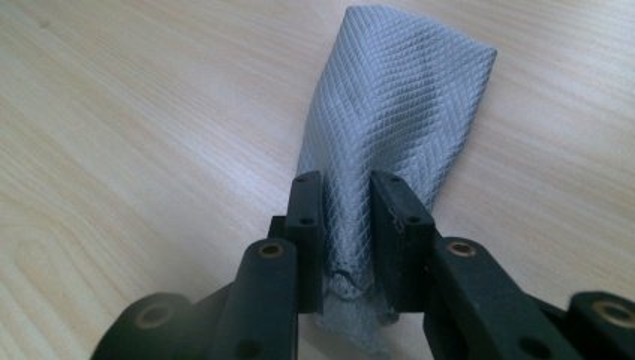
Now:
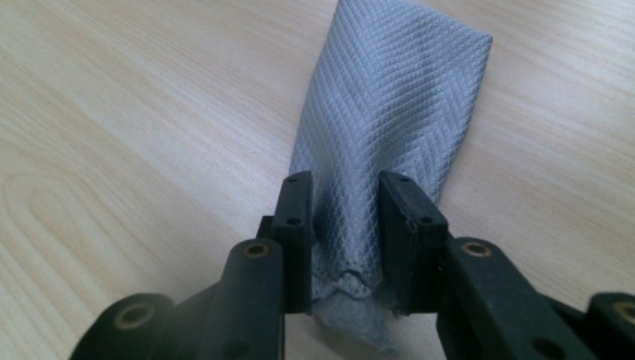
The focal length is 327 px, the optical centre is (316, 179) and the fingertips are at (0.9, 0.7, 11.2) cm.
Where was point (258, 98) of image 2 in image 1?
[246, 137]
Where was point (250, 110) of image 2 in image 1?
[238, 150]
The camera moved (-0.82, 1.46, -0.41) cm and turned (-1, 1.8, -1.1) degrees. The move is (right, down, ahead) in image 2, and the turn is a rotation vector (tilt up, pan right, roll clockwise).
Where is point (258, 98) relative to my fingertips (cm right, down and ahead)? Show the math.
Same point in image 1: (246, 137)
Lens distortion: small
Corrected for the turn = (246, 137) rotated by (1, -1.8, 1.1) degrees = (236, 129)
Parallax in y = 129 - 98 = 31 px
Pixels from centre = 129 - 179 = -50 px
Depth = (focal length * move down - pixels from centre * move ahead) / parallax = (327 * 1.46 - (-50) * (-0.41)) / 31 = (477.42 - 20.5) / 31 = 456.92 / 31 = 14.7 cm
Right of the camera = (x - centre x) * depth / focal length = (258 - 316) * 14.7 / 327 = -2.6 cm
Down from the camera = (y - centre y) * depth / focal length = (98 - 179) * 14.7 / 327 = -3.6 cm
From the fingertips = (right, down, depth) - fingertips = (-2.6, -3.6, 14.7) - (0.9, 0.7, 11.2) = (-3.5, -4.3, 3.5) cm
Would the fingertips close on that exact spot? no
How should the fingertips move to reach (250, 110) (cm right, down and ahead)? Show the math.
Same point in image 1: (238, 150)
Lens distortion: small
Corrected for the turn = (238, 150) rotated by (1, -1.8, 1.1) degrees = (228, 142)
Parallax in y = 142 - 110 = 32 px
Pixels from centre = 142 - 179 = -37 px
Depth = (focal length * move down - pixels from centre * move ahead) / parallax = (327 * 1.46 - (-37) * (-0.41)) / 32 = (477.42 - 15.17) / 32 = 462.25 / 32 = 14.4 cm
Right of the camera = (x - centre x) * depth / focal length = (250 - 316) * 14.4 / 327 = -2.9 cm
Down from the camera = (y - centre y) * depth / focal length = (110 - 179) * 14.4 / 327 = -3.0 cm
From the fingertips = (right, down, depth) - fingertips = (-2.9, -3.0, 14.4) - (0.9, 0.7, 11.2) = (-3.8, -3.7, 3.2) cm
Would the fingertips close on that exact spot? no
